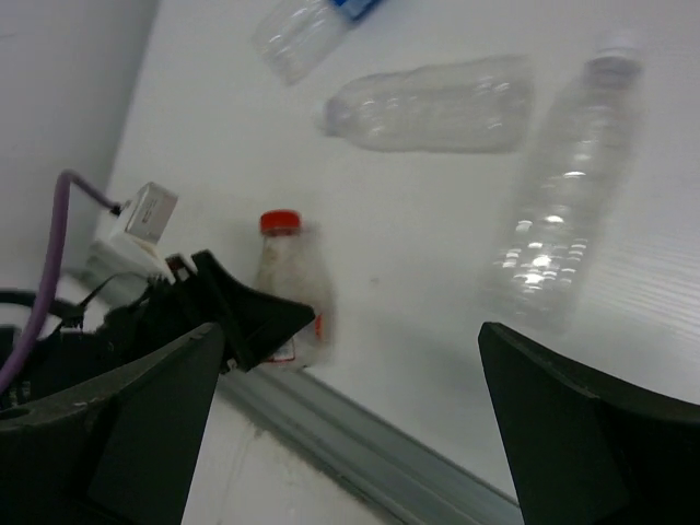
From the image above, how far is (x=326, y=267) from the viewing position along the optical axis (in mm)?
451

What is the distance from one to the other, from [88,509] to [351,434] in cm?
36.1

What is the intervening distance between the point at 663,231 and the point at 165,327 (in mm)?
357

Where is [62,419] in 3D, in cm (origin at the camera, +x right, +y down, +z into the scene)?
(-4.9, 2.6, 7.1)

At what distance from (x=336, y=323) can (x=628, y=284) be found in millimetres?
255

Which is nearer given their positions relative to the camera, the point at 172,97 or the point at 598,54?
the point at 598,54

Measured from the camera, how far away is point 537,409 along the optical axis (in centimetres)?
10.3

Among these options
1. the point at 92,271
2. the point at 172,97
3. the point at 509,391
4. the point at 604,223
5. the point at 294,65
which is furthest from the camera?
the point at 92,271

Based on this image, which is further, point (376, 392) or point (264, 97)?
point (264, 97)

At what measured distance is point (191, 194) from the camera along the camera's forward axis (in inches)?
23.34

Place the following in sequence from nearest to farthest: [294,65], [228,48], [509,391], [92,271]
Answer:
[509,391]
[294,65]
[228,48]
[92,271]

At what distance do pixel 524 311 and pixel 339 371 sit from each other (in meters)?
0.19

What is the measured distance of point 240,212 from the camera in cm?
53.4

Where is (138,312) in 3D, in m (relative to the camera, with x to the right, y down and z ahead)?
(-0.158, 0.034, 0.311)

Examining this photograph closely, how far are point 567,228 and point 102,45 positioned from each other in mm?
822

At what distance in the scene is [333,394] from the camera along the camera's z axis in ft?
1.41

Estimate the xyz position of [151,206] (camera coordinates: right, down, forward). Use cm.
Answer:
(-14.9, -4.3, 31.4)

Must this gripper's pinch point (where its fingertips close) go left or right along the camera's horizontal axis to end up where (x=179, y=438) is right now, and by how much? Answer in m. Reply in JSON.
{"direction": "left", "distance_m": 0.045}

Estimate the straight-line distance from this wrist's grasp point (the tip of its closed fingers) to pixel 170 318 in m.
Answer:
0.21

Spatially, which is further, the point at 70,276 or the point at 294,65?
the point at 70,276

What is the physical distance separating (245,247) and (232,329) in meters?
0.22

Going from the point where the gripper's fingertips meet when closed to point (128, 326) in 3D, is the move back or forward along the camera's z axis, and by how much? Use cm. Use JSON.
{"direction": "forward", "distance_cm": 15.1}

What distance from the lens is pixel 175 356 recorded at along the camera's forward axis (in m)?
0.11

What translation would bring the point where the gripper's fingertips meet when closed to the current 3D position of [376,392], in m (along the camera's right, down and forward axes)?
(0.022, 0.095, 0.254)

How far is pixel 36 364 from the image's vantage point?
230 mm

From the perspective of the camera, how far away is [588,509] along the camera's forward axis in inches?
3.22

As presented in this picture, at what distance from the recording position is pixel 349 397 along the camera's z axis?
418mm
